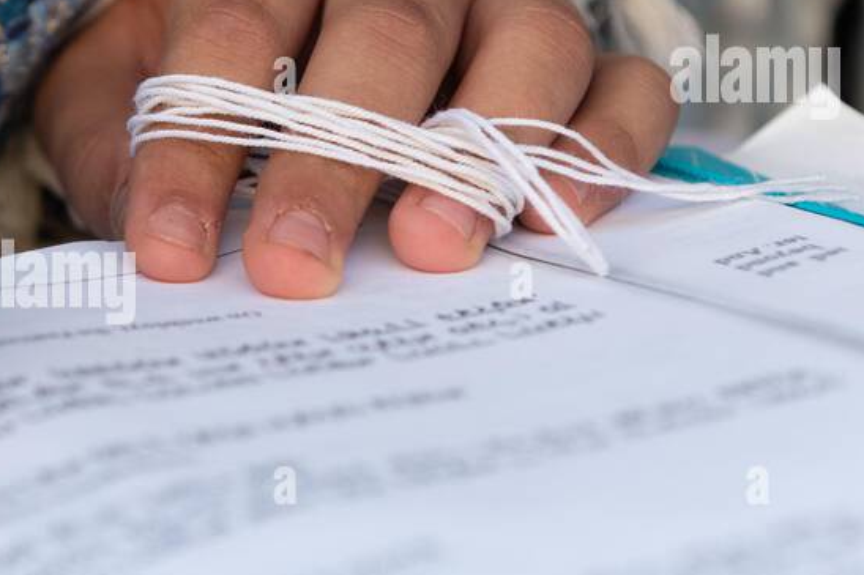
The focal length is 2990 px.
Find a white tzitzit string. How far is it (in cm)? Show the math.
Pixel: (424, 148)
Endpoints: (134, 100), (836, 197)
Size in the image = sqrt((836 - 134)**2 + (197 - 100)**2) = 709 px
Real size ~ 11.5 cm
Depth = focal length * real size / size in the image = 2990 * 11.5 / 709 = 48.5 cm
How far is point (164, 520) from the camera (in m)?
0.379
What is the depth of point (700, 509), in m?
0.384
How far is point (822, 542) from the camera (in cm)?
38.0
